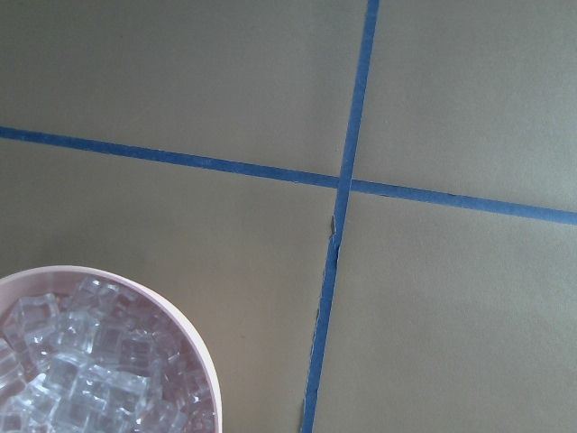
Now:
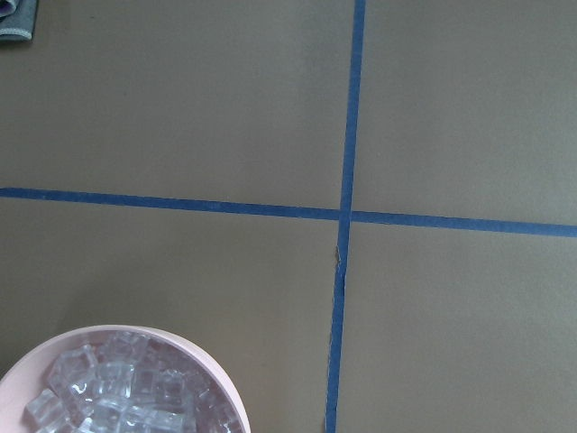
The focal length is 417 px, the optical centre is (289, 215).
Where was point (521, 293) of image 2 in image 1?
[526, 282]
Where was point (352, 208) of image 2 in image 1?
[353, 177]
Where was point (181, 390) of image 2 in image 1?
[149, 351]
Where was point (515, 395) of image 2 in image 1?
[512, 391]
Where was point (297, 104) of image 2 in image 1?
[304, 62]
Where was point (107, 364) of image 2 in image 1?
[70, 315]
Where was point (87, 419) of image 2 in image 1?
[41, 374]
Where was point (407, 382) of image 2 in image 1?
[396, 368]
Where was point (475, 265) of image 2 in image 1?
[480, 248]
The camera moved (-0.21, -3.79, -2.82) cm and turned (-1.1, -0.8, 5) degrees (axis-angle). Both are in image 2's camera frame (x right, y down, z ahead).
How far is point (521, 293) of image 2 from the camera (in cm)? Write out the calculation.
Match in image 1: (526, 282)
Lens distortion: small
Without the rotation = (526, 282) rotated by (1.1, 0.8, -5) degrees = (538, 253)
Parallax in y = 253 - 293 = -40 px
Pixels from centre = 253 - 215 = 38 px
Depth = (focal length × move down - pixels from centre × move ahead) / parallax = (417 × (-3.79) - 38 × (-2.82)) / (-40) = (-1580.43 - (-107.16)) / (-40) = -1473.27 / (-40) = 36.8 cm
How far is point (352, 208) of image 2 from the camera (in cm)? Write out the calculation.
Match in image 1: (353, 177)
Lens distortion: small
Without the rotation = (353, 177) rotated by (1.1, 0.8, -5) degrees = (355, 163)
Parallax in y = 163 - 208 = -45 px
Pixels from centre = 163 - 215 = -52 px
Depth = (focal length × move down - pixels from centre × move ahead) / parallax = (417 × (-3.79) - (-52) × (-2.82)) / (-45) = (-1580.43 - 146.64) / (-45) = -1727.07 / (-45) = 38.4 cm
